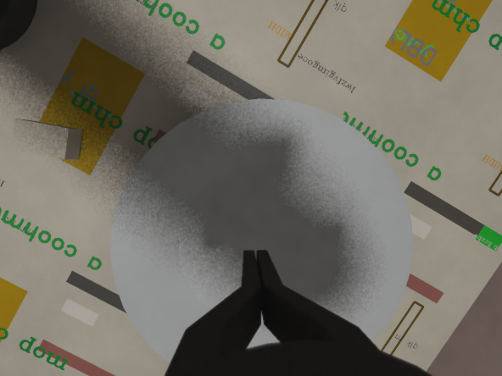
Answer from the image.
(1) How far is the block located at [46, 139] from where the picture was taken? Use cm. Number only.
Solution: 21
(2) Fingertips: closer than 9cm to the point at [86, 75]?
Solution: No
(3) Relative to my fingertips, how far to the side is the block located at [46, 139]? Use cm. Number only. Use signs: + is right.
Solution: -15
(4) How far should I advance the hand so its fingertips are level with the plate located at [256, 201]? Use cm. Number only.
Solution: 10
